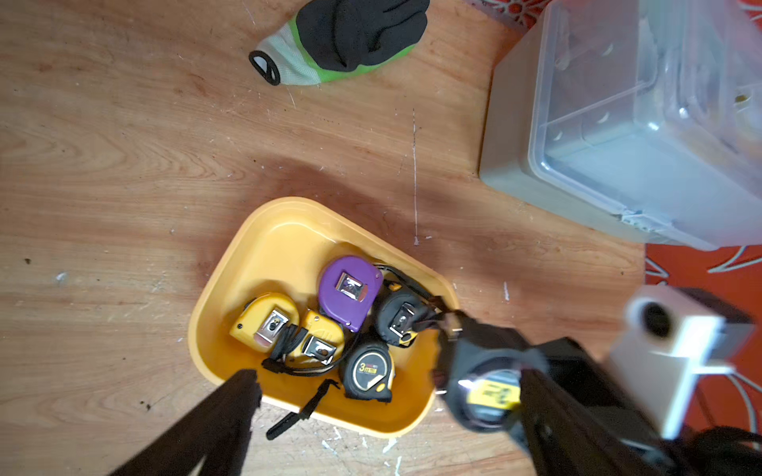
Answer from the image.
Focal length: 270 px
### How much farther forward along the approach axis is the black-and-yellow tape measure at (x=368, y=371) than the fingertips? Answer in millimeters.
about 135 millimeters

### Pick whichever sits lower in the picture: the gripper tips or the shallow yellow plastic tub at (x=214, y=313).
the gripper tips

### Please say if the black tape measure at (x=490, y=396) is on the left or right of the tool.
right

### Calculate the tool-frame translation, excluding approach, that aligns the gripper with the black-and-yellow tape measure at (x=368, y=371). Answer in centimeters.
left: 1.6 centimeters, down: 17.2 centimeters

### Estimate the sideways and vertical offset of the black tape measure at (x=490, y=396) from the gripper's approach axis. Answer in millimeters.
right: 65 millimeters, down: 67 millimeters

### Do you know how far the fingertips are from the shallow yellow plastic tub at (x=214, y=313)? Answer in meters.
about 0.223 meters

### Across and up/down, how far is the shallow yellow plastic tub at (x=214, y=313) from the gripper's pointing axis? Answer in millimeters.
left: 158 millimeters, down: 89 millimeters

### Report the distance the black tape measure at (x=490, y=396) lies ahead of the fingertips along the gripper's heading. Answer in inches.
about 1.6 inches

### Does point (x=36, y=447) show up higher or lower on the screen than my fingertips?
lower

